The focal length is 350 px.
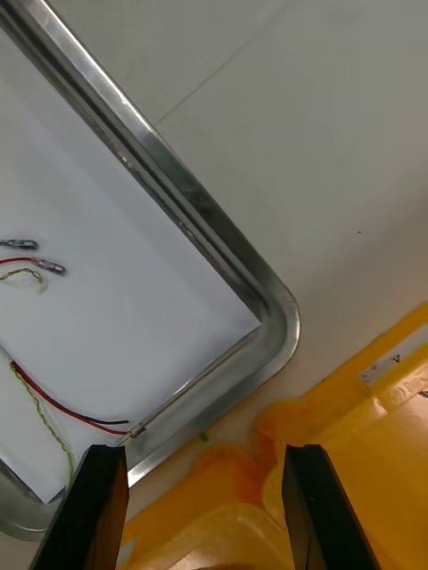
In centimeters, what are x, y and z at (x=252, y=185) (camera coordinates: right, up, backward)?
(3.1, 6.6, -23.3)

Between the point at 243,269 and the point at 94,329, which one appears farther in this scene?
the point at 94,329

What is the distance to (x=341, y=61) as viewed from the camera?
0.220 m

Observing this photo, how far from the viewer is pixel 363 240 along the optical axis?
0.243 m

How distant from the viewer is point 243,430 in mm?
269

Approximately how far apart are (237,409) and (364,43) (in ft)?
0.859

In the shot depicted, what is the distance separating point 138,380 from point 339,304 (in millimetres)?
154

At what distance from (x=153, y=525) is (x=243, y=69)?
309mm

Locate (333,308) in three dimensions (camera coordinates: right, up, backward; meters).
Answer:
(0.091, -0.017, -0.252)

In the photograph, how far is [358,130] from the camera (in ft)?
0.749

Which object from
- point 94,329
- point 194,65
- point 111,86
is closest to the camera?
point 111,86

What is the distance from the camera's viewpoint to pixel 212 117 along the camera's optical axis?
22.3cm

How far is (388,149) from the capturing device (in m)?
0.232

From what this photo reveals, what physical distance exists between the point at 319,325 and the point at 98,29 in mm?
240

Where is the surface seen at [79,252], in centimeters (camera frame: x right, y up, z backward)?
(-8.4, 2.1, -23.4)

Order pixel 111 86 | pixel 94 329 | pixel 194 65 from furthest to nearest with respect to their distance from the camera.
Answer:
pixel 94 329 > pixel 194 65 > pixel 111 86

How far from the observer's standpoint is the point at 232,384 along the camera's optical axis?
0.229 m

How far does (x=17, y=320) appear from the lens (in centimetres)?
24.1

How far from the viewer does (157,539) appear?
219 millimetres

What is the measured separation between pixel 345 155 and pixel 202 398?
0.188 metres

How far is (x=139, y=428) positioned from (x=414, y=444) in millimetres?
215

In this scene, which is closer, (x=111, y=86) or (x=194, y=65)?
(x=111, y=86)

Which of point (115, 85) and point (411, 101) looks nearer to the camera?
point (115, 85)
